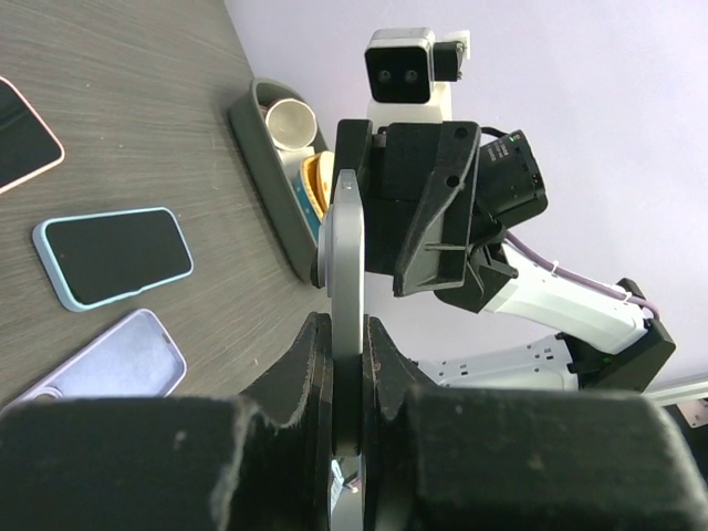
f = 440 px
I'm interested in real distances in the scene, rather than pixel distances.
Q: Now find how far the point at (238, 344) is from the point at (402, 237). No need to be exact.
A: 30 cm.
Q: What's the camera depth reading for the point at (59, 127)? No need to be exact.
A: 38 cm.
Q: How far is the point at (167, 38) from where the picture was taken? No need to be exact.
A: 59 cm.
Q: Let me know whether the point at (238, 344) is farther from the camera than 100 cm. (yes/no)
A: No.
